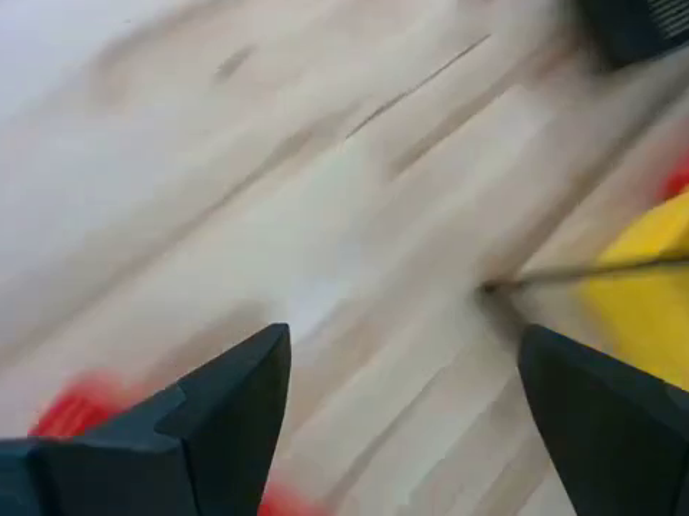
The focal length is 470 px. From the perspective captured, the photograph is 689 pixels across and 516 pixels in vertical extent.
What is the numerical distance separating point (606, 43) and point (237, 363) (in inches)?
17.58

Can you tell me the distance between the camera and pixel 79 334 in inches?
10.76

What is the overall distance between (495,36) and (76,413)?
0.416 meters

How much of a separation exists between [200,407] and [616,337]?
345 mm

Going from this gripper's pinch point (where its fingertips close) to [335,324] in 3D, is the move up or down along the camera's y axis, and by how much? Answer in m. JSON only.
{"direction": "down", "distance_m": 0.026}

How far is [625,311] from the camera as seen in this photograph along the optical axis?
312 millimetres

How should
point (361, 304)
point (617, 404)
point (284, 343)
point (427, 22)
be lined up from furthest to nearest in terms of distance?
point (427, 22), point (361, 304), point (284, 343), point (617, 404)

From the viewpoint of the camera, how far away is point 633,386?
71mm

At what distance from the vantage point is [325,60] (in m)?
0.340

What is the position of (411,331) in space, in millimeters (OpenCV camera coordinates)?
(49, 54, 335)

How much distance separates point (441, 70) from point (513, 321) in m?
0.207

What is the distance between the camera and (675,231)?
0.283m

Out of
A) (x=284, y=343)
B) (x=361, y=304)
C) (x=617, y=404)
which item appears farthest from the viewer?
(x=361, y=304)

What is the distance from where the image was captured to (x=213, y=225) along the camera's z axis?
11.89 inches

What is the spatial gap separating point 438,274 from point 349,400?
11.3 cm

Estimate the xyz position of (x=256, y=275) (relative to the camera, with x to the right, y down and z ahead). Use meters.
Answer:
(-0.057, 0.012, 0.307)

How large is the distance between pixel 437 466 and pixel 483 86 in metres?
0.301

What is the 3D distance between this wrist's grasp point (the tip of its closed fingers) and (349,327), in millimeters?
215

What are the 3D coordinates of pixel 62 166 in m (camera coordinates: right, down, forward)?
(-0.166, -0.054, 0.280)

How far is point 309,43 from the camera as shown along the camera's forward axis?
33.7 cm

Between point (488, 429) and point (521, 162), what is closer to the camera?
point (488, 429)

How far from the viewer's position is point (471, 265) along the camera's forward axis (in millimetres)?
357

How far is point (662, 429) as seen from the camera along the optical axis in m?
0.060

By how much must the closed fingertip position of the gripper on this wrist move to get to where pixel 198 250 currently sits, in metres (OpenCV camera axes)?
(-0.107, -0.025, 0.189)

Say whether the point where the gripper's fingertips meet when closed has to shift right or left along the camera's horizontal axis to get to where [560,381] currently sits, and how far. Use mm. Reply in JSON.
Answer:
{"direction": "right", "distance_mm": 26}
